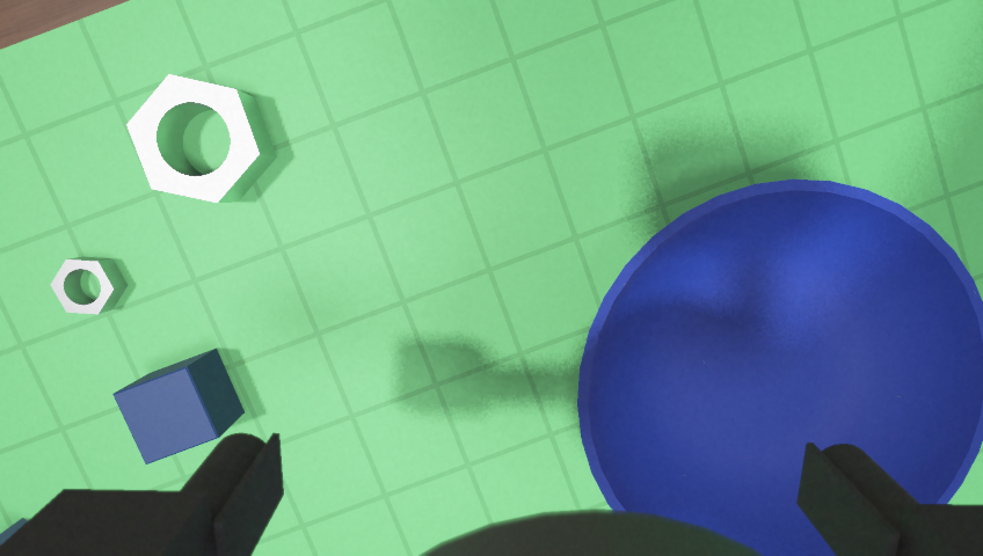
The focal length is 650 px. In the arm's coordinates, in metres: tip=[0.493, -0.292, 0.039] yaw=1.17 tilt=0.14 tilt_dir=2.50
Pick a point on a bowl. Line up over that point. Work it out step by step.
Bowl: pixel (781, 360)
Spot straight below the gripper: (511, 354)
Error right in the picture ≈ 0.087 m
Error up in the picture ≈ 0.001 m
Picture right, in the arm's axes = (cos(yaw), sin(yaw)) = (cos(1.17), sin(1.17)) = (0.390, 0.921)
Picture up, in the arm's axes = (-sin(yaw), cos(yaw)) = (-0.921, 0.390)
Move = error right × picture right + error up × picture up = 0.087 × (0.390, 0.921) + 0.001 × (-0.921, 0.390) = (0.033, 0.081) m
Target = tip + move = (0.493, -0.292) + (0.033, 0.081) = (0.526, -0.211) m
Distance to move = √(0.033² + 0.081²) = 0.087 m
Lined up before the move (within 0.02 m)? 0.087 ≥ 0.02, so no
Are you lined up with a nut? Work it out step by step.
Nut: pixel (169, 127)
Spot straight below the gripper: (511, 354)
Error right in the picture ≈ -0.102 m
Error up in the picture ≈ 0.069 m
Picture right, in the arm's axes = (cos(yaw), sin(yaw)) = (cos(1.17), sin(1.17)) = (0.390, 0.921)
Picture up, in the arm's axes = (-sin(yaw), cos(yaw)) = (-0.921, 0.390)
Move = error right × picture right + error up × picture up = -0.102 × (0.390, 0.921) + 0.069 × (-0.921, 0.390) = (-0.103, -0.067) m
Target = tip + move = (0.493, -0.292) + (-0.103, -0.067) = (0.390, -0.359) m
Distance to move = √((-0.103)² + (-0.067)²) = 0.123 m
Lined up (within 0.02 m)? 0.123 ≥ 0.02, so no
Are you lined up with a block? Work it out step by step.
Block: pixel (180, 405)
Spot straight below the gripper: (511, 354)
Error right in the picture ≈ -0.097 m
Error up in the picture ≈ -0.011 m
Picture right, in the arm's axes = (cos(yaw), sin(yaw)) = (cos(1.17), sin(1.17)) = (0.390, 0.921)
Picture up, in the arm's axes = (-sin(yaw), cos(yaw)) = (-0.921, 0.390)
Move = error right × picture right + error up × picture up = -0.097 × (0.390, 0.921) + (-0.011) × (-0.921, 0.390) = (-0.028, -0.094) m
Target = tip + move = (0.493, -0.292) + (-0.028, -0.094) = (0.465, -0.386) m
Distance to move = √((-0.028)² + (-0.094)²) = 0.098 m
Lined up (within 0.02 m)? 0.098 ≥ 0.02, so no
